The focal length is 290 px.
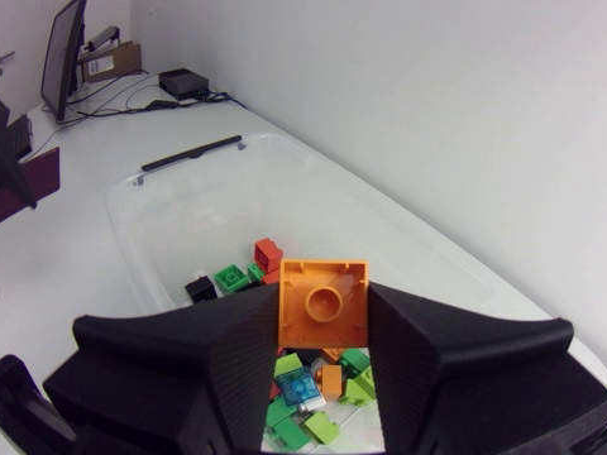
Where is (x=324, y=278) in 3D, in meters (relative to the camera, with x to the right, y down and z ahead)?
(0.007, 0.018, 0.101)

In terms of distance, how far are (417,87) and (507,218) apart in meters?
0.268

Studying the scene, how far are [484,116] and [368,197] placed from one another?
290 millimetres

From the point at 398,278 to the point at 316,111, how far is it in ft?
1.637

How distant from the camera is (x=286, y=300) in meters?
0.099

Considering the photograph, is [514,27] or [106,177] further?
[106,177]

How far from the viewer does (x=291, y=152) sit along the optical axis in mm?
280

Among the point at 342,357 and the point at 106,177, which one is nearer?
the point at 342,357

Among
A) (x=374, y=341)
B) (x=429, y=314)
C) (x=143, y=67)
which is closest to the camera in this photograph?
(x=429, y=314)

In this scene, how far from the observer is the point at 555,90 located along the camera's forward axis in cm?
24.6

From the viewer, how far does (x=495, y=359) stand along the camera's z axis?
3.6 centimetres

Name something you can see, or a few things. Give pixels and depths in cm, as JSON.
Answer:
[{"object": "orange brick", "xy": [323, 301], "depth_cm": 9.8}]

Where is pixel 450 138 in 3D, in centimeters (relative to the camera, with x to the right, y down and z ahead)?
(24.2, -14.7, 41.4)

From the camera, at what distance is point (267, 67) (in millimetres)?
675

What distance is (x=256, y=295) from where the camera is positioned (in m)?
0.082

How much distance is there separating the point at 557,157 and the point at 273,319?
0.440 m

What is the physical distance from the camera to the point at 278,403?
0.753 feet

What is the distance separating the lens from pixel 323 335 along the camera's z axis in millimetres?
95
